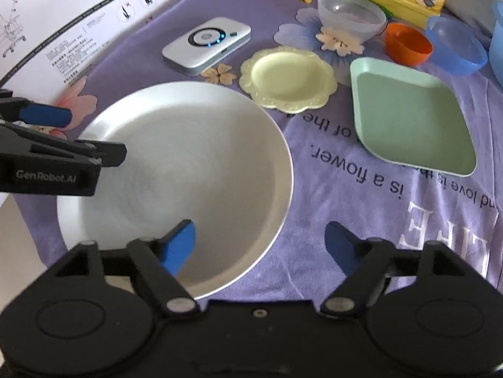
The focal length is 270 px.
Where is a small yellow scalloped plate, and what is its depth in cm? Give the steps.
Location: (286, 79)
Opposite edges: (240, 69), (336, 90)
Size in the image = sqrt((336 - 240)^2 + (90 - 69)^2) = 98 px
Real size ≈ 9.9 cm
Distance = focal length * real size / size in the image = 270 * 9.9 / 98 = 27.3 cm
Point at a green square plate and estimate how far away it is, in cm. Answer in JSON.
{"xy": [409, 120], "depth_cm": 24.7}
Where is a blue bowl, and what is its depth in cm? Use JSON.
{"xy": [462, 45], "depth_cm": 30.0}
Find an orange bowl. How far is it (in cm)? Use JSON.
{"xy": [412, 56], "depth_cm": 26.7}
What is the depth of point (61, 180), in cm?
11.5
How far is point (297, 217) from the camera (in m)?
0.196
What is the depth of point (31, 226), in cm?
17.8
